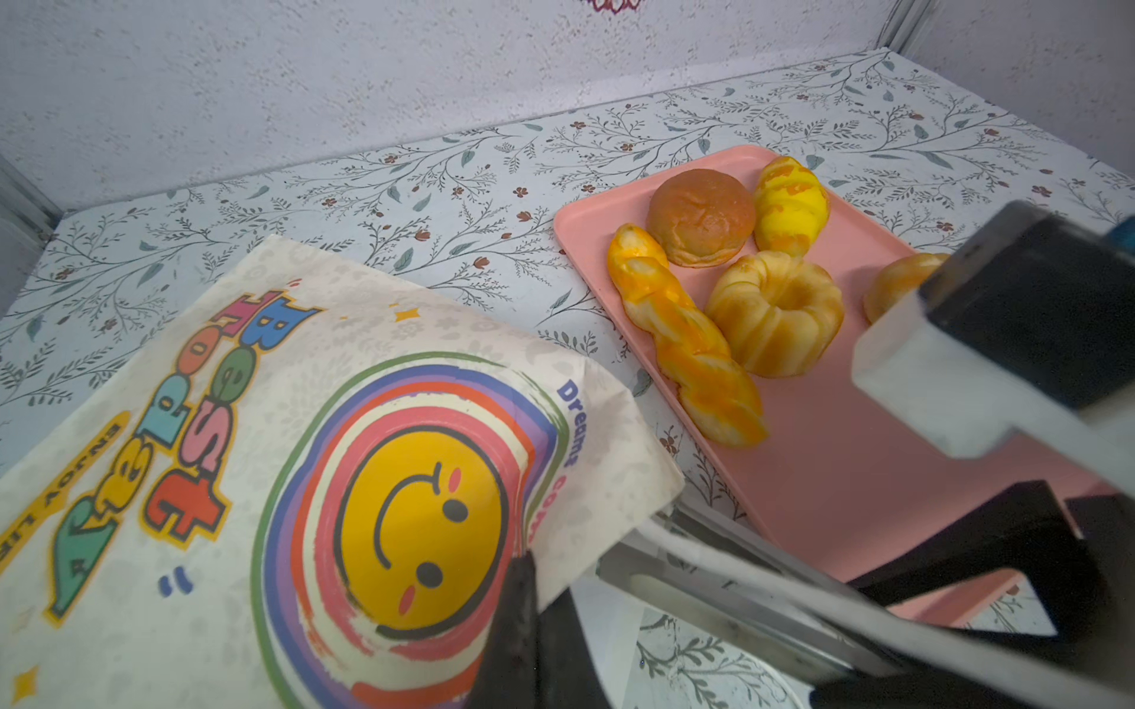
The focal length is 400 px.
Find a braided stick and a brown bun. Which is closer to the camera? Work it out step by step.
Braided stick: pixel (681, 350), depth ≈ 28.5 cm
Brown bun: pixel (699, 217), depth ≈ 33.8 cm
Comparison: 28.5 < 33.8
Answer: braided stick
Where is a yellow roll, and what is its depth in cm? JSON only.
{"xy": [791, 205], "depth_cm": 35.2}
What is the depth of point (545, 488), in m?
0.11
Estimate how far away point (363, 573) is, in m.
0.12
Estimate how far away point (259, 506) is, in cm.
13.4
